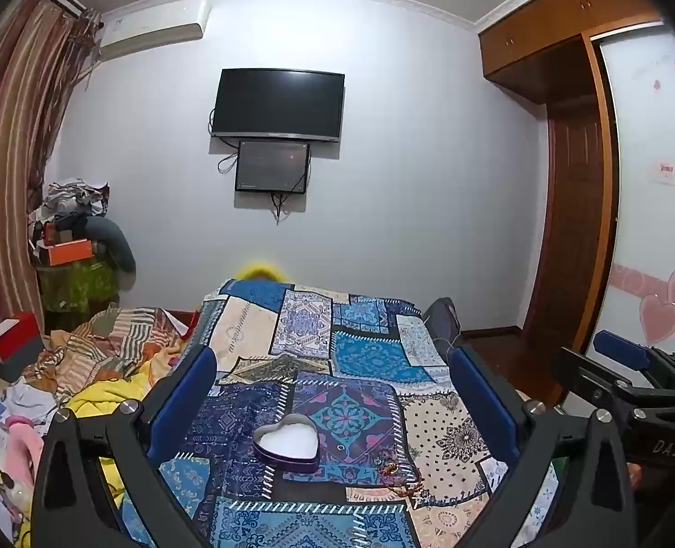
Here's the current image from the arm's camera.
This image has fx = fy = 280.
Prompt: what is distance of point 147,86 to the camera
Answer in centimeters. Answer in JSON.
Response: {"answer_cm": 116.8}

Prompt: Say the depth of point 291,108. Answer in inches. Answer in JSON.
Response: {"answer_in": 52.2}

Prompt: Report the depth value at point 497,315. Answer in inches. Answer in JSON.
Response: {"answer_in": 78.6}

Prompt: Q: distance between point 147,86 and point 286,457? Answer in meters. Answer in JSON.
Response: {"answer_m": 2.022}

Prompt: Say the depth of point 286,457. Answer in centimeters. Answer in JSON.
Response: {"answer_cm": 31.0}

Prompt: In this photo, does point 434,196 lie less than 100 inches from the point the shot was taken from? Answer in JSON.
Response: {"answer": true}

